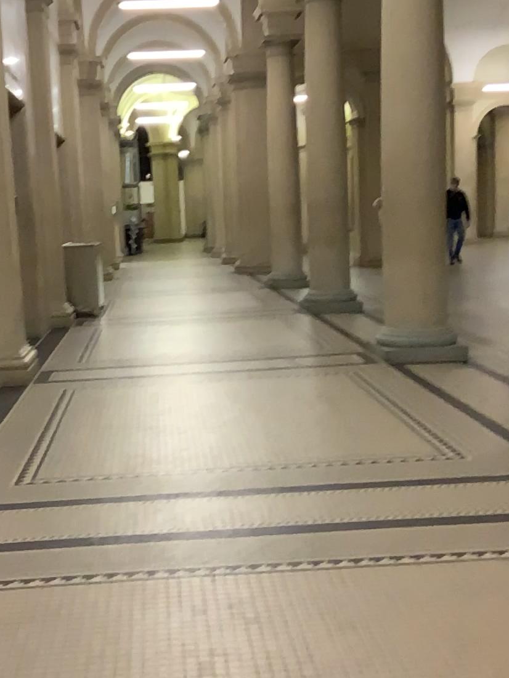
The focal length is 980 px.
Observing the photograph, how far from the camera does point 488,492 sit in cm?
465

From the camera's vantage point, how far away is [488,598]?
345cm

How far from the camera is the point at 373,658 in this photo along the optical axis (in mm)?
3038

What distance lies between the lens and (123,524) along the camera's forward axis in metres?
4.35

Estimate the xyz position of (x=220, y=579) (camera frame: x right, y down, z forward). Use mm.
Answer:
(-127, 908, 3701)

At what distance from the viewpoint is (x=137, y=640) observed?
319cm

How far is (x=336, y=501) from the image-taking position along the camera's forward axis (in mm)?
4600

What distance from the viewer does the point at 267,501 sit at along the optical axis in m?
4.62

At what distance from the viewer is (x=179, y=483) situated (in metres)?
4.92

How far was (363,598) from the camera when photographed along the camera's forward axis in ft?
11.5
